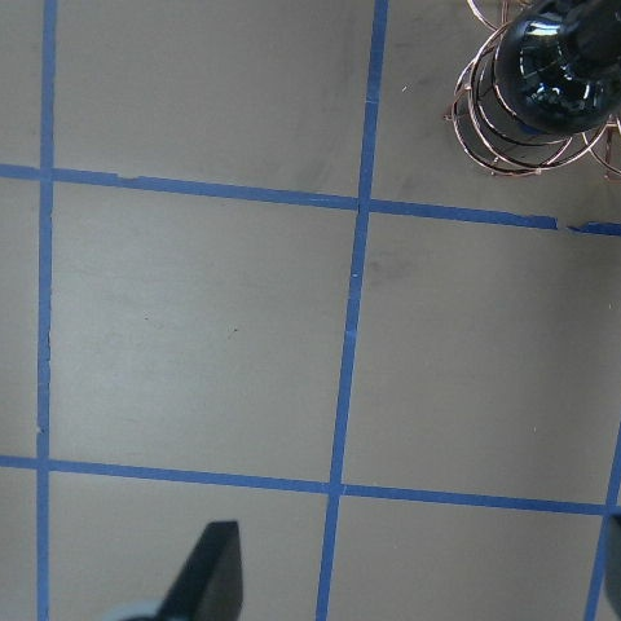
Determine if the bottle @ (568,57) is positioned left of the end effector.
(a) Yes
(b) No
b
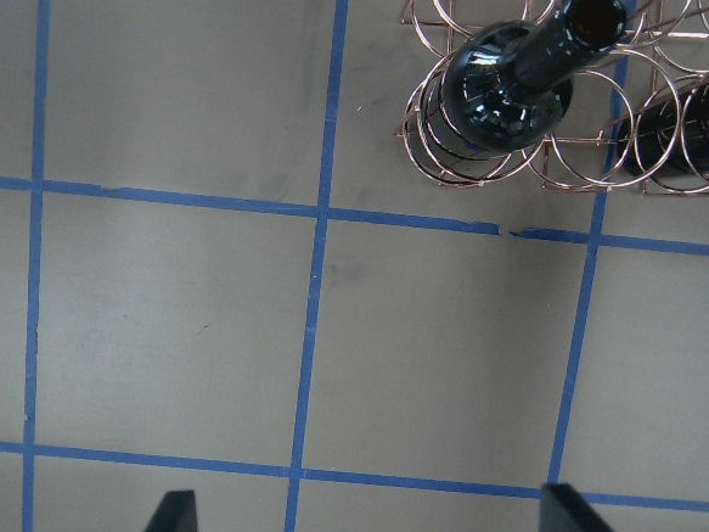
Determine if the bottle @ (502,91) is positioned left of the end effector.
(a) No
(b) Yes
a
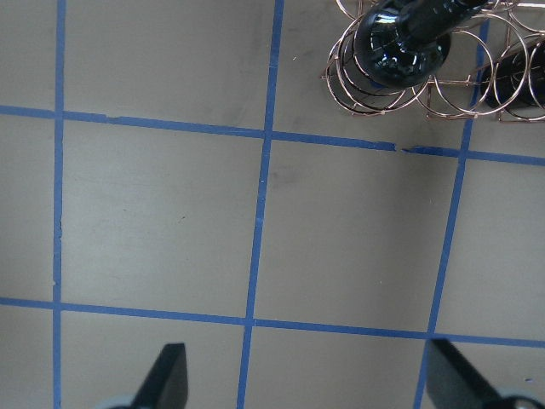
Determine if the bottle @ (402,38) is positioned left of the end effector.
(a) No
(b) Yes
a
